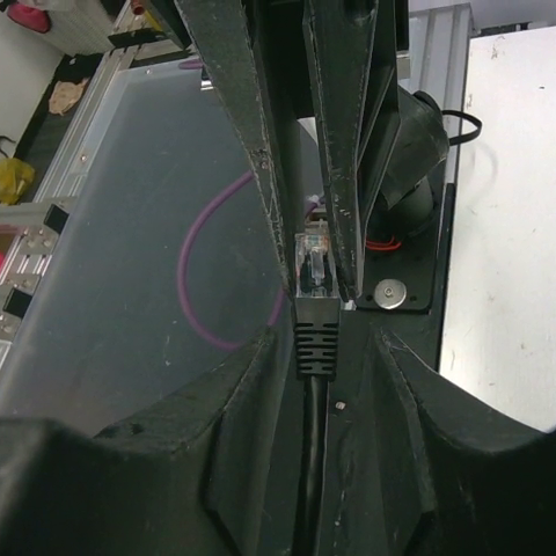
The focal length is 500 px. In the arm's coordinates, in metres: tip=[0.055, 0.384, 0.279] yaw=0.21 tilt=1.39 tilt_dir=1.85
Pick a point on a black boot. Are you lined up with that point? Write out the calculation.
Black boot: pixel (316, 336)
Spot straight below the gripper: (323, 338)
Offset right in the image ≈ 0.003 m
Offset up in the image ≈ -0.005 m
Image right, in the arm's axes = (cos(yaw), sin(yaw)) = (cos(0.21), sin(0.21)) = (0.978, 0.208)
Image up, in the arm's axes = (-sin(yaw), cos(yaw)) = (-0.208, 0.978)
Move = offset right × image right + offset up × image up = 0.003 × (0.978, 0.208) + (-0.005) × (-0.208, 0.978) = (0.004, -0.004) m
Goal = tip + move = (0.055, 0.384) + (0.004, -0.004) = (0.059, 0.380) m
Distance to move = √(0.004² + (-0.004)²) = 0.006 m
Lined up (within 0.02 m)? 0.006 < 0.02, so yes
